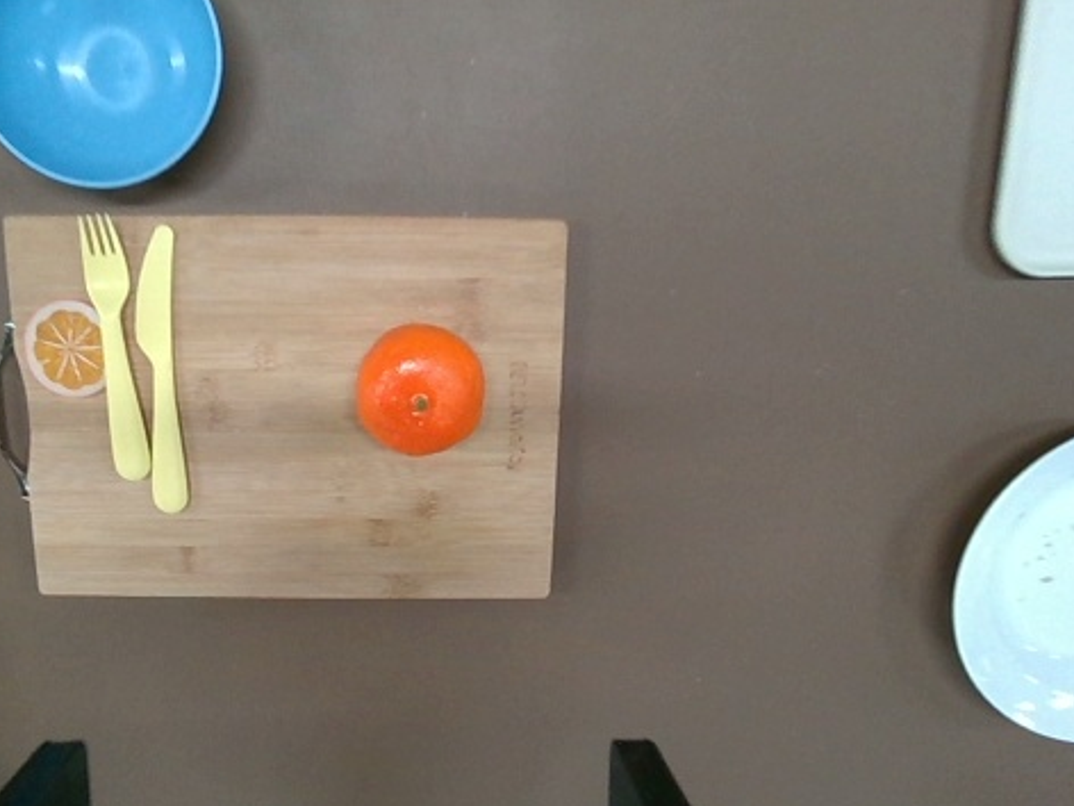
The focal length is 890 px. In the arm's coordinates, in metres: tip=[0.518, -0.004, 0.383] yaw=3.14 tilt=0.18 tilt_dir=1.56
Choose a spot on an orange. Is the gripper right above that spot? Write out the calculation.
Orange: pixel (424, 381)
Going straight down, the gripper lands at: (388, 378)
Gap right in the picture ≈ 0.019 m
Gap up in the picture ≈ -0.002 m
Picture right, in the arm's axes = (cos(yaw), sin(yaw)) = (cos(3.14), sin(3.14)) = (-1.000, 0.002)
Picture up, in the arm's axes = (-sin(yaw), cos(yaw)) = (-0.002, -1.000)
Move = gap right × picture right + gap up × picture up = 0.019 × (-1.000, 0.002) + (-0.002) × (-0.002, -1.000) = (-0.019, 0.002) m
Goal = tip + move = (0.518, -0.004) + (-0.019, 0.002) = (0.499, -0.002) m
Distance to move = √((-0.019)² + 0.002²) = 0.019 m
Lined up (within 0.02 m)? 0.019 < 0.02, so yes
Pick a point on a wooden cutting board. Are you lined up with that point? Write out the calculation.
Wooden cutting board: pixel (301, 508)
Going straight down, the gripper lands at: (388, 378)
Gap right in the picture ≈ -0.059 m
Gap up in the picture ≈ -0.094 m
Picture right, in the arm's axes = (cos(yaw), sin(yaw)) = (cos(3.14), sin(3.14)) = (-1.000, 0.002)
Picture up, in the arm's axes = (-sin(yaw), cos(yaw)) = (-0.002, -1.000)
Move = gap right × picture right + gap up × picture up = -0.059 × (-1.000, 0.002) + (-0.094) × (-0.002, -1.000) = (0.059, 0.094) m
Goal = tip + move = (0.518, -0.004) + (0.059, 0.094) = (0.577, 0.090) m
Distance to move = √(0.059² + 0.094²) = 0.111 m
Lined up (within 0.02 m)? 0.111 ≥ 0.02, so no
